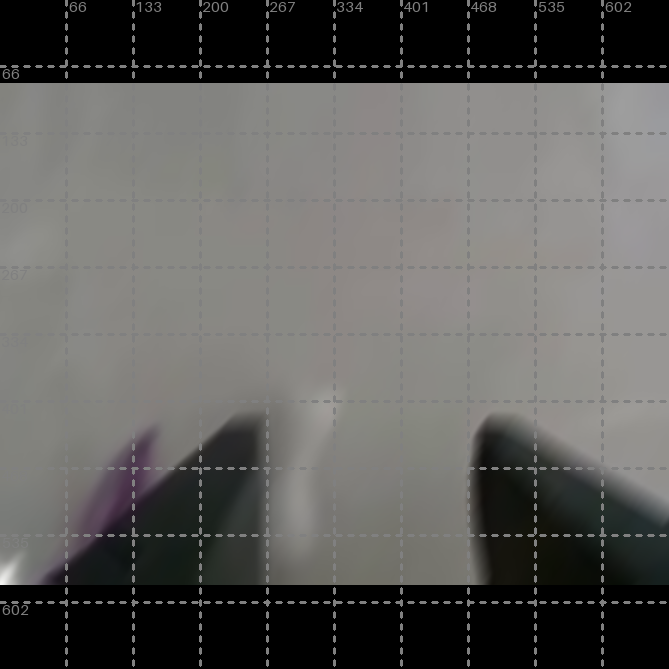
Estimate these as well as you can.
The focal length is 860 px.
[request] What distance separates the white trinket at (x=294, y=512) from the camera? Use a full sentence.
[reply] From where the picture was taken, the white trinket at (x=294, y=512) is about 125 millimetres away.
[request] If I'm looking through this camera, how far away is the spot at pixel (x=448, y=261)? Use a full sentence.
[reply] By my estimate, the spot at pixel (x=448, y=261) is 144 millimetres from the camera.
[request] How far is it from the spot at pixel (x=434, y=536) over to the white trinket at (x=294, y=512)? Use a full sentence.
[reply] The distance from the spot at pixel (x=434, y=536) to the white trinket at (x=294, y=512) is 21 millimetres.
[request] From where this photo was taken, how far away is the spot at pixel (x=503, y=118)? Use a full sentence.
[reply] Seen from the camera, the spot at pixel (x=503, y=118) lies at a depth of 156 millimetres.
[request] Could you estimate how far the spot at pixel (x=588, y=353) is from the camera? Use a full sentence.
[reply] The spot at pixel (x=588, y=353) lies at roughly 144 millimetres from the camera.
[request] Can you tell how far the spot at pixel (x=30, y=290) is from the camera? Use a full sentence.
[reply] The camera is separated from the spot at pixel (x=30, y=290) by 128 millimetres.
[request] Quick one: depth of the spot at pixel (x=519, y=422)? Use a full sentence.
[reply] The spot at pixel (x=519, y=422) has a depth from the camera of 137 millimetres.
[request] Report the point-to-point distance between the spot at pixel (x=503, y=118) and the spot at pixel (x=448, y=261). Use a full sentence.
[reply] Between the spot at pixel (x=503, y=118) and the spot at pixel (x=448, y=261), the distance is 32 millimetres.
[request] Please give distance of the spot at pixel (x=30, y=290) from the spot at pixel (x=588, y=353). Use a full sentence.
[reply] The distance of the spot at pixel (x=30, y=290) from the spot at pixel (x=588, y=353) is about 90 millimetres.
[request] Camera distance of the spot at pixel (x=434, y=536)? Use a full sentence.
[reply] The camera sees the spot at pixel (x=434, y=536) at a depth of 128 millimetres.
